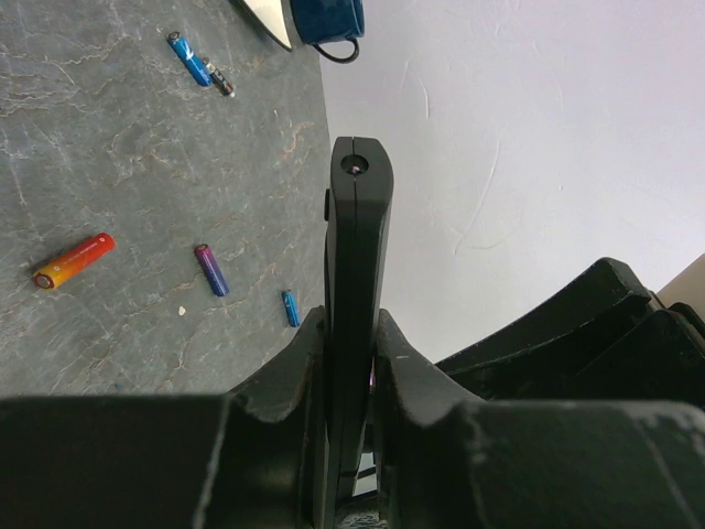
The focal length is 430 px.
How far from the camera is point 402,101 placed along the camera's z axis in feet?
2.379

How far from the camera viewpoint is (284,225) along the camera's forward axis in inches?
19.20

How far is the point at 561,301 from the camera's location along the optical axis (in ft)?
0.540

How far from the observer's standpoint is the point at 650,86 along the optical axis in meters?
0.660

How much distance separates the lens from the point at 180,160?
0.305 meters

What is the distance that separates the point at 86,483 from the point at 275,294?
0.421m

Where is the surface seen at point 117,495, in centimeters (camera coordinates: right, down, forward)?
(-1.6, 1.6, 2.9)

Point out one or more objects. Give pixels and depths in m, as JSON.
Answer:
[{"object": "remote control", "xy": [358, 231], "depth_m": 0.083}, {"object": "grey table", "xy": [111, 144], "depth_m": 0.243}]

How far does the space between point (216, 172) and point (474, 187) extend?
49.4 cm

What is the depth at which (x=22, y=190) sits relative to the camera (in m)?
0.189

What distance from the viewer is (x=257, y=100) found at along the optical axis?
44.4 cm

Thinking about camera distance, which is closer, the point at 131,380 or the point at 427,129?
the point at 131,380

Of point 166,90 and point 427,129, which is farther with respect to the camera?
point 427,129

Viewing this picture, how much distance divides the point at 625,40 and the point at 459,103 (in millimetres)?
260

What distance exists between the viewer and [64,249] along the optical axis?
0.207 metres

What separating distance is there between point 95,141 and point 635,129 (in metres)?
0.742

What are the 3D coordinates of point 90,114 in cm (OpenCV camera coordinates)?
(-14.5, -8.2, 23.0)

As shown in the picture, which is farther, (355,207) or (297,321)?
(297,321)
